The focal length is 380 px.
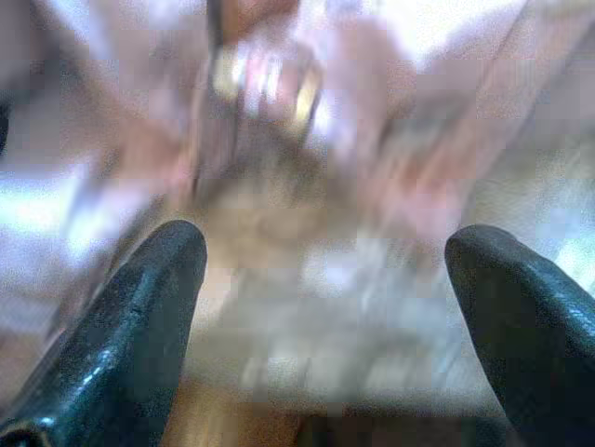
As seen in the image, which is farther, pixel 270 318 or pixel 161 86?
pixel 270 318

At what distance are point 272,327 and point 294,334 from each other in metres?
0.018

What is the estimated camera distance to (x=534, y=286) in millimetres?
68

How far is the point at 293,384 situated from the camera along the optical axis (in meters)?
0.326

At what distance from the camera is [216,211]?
0.295 metres

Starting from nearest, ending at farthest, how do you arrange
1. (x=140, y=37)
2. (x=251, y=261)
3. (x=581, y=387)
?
1. (x=581, y=387)
2. (x=140, y=37)
3. (x=251, y=261)

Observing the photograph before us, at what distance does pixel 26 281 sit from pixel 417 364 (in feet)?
0.943

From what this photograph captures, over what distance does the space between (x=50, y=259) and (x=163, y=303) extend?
0.207m

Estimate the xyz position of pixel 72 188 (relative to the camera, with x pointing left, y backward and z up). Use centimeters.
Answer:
(14.6, -24.3, 2.3)

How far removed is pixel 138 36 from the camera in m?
0.226

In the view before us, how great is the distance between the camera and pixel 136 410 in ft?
0.203

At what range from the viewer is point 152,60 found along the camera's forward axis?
23.5cm

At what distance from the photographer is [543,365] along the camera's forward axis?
0.213 feet

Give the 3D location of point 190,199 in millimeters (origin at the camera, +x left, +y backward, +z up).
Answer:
(83, -289, 19)

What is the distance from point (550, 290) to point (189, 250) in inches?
2.91

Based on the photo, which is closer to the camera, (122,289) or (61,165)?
(122,289)

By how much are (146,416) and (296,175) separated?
0.252 metres

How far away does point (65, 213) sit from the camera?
0.237 m

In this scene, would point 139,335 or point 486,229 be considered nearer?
point 139,335

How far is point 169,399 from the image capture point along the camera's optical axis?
0.254 ft

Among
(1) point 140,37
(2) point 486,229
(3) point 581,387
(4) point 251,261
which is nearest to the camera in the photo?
(3) point 581,387

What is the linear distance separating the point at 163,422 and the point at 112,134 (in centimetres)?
23.8

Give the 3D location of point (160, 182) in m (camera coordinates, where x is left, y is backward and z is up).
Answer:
(0.100, -0.274, 0.031)
